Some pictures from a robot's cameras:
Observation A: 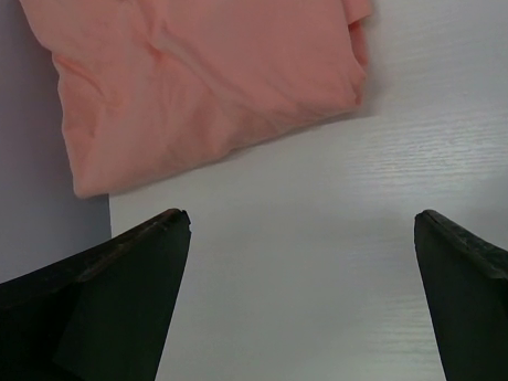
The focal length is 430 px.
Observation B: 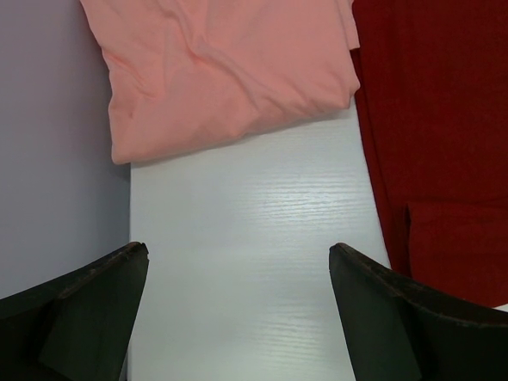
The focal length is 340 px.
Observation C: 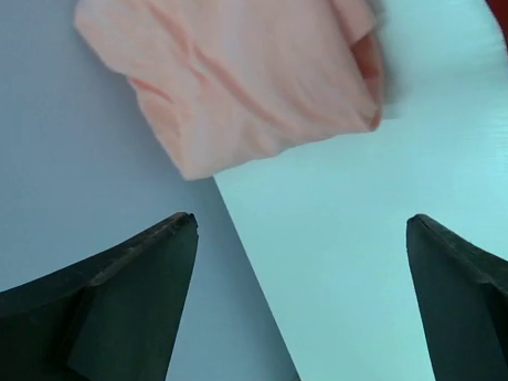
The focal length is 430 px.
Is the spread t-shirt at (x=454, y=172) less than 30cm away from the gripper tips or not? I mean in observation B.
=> yep
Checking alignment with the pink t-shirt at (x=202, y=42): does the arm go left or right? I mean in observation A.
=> left
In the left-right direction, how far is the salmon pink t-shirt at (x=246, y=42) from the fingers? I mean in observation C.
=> 3.7cm left
